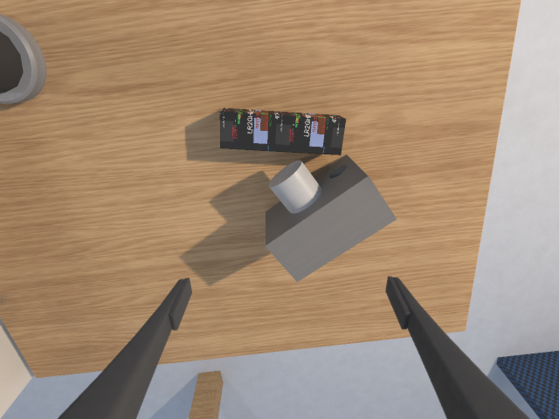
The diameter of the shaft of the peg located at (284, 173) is 0.05 meters.
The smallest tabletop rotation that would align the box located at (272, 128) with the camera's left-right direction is 4°.
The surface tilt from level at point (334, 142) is 0°.
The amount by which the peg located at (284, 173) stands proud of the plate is 0.04 meters.
